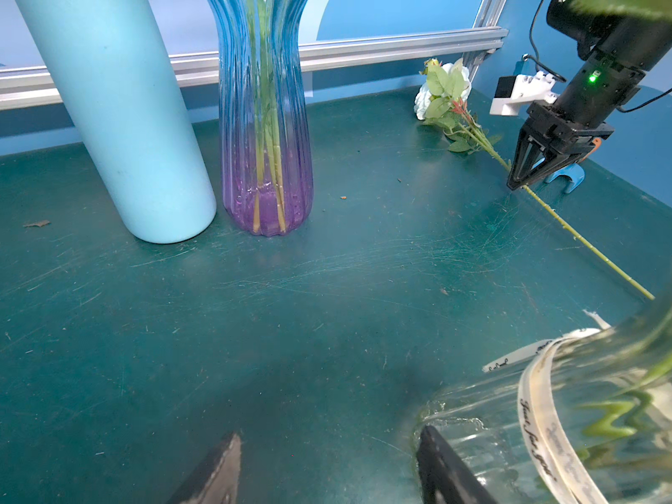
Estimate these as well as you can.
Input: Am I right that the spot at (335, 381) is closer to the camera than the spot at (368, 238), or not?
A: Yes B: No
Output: A
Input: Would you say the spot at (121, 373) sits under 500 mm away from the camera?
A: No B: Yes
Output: B
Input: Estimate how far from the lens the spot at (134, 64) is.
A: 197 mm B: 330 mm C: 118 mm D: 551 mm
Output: A
